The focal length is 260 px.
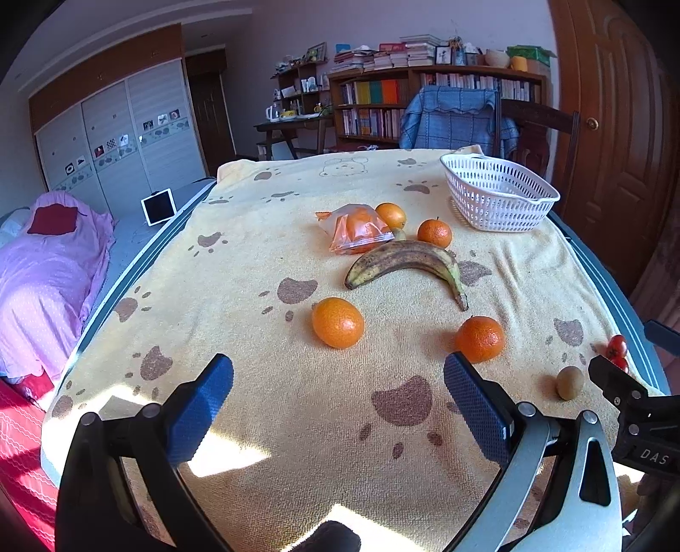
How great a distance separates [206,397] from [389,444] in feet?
0.397

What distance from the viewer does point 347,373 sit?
0.189 metres

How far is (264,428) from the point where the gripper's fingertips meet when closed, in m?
0.091

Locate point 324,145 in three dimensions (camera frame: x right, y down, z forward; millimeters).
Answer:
(-111, -1116, 1964)

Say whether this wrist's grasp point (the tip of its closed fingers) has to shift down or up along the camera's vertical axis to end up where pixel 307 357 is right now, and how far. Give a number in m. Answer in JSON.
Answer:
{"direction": "down", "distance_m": 0.027}

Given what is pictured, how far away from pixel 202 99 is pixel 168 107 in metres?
1.774

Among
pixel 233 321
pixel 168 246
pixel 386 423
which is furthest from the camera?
pixel 168 246

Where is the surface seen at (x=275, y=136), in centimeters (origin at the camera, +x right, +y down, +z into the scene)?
(-78.3, -180.9, 287.6)

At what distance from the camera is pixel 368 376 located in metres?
0.185

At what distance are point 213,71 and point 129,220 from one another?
3925mm

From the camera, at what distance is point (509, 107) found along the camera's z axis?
30.35 inches

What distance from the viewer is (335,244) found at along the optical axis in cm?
27.8

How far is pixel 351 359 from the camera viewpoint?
0.198 metres

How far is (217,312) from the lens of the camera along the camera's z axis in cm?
25.3

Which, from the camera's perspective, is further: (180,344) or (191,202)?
(191,202)

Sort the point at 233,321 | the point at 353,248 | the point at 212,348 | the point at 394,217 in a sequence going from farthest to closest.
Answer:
1. the point at 394,217
2. the point at 353,248
3. the point at 233,321
4. the point at 212,348

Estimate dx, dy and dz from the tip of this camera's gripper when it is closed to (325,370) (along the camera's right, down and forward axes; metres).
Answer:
(-0.009, 0.035, 0.062)

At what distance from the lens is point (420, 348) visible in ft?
0.656

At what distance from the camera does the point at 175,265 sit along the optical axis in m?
0.327

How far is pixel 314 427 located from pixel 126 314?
272 millimetres

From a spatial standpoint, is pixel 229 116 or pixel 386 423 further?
pixel 229 116

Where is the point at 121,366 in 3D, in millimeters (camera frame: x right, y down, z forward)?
(-230, 92, 196)

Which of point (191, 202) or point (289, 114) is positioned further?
point (289, 114)

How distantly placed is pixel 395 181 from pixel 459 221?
166 millimetres

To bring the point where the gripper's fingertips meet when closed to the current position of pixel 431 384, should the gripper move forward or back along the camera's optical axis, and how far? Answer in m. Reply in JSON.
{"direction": "forward", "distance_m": 0.039}

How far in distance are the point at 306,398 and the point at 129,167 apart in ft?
12.608

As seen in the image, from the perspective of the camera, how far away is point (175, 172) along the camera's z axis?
284.8 cm
